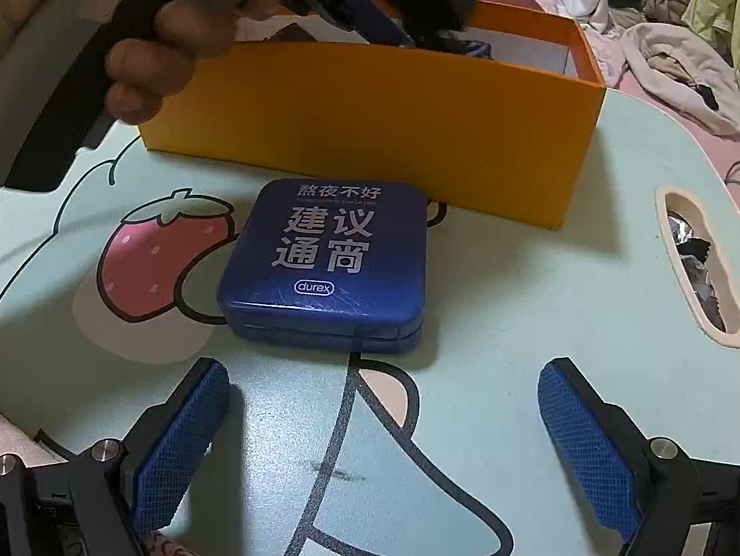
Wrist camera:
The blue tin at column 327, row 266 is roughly 6 centimeters across.
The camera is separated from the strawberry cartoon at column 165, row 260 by 16 centimeters.
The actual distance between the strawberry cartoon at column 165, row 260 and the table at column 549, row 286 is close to 16 centimeters.
